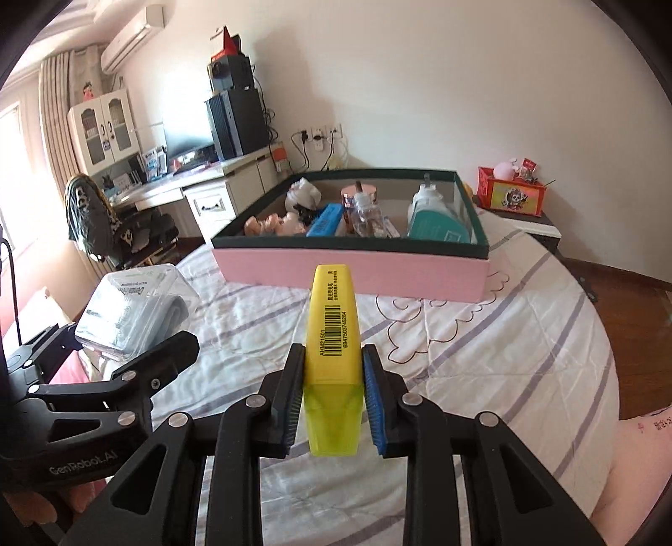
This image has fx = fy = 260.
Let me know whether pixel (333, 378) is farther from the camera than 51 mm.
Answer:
Yes
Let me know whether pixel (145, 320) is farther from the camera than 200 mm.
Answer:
No
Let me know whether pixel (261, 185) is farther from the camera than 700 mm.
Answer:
Yes
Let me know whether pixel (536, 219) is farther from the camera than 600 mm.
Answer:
Yes
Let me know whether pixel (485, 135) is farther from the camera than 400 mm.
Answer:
Yes
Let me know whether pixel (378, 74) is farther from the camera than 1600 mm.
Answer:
No
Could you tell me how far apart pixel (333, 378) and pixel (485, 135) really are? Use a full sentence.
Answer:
The vector from pixel (333, 378) to pixel (485, 135) has a length of 1382 mm.
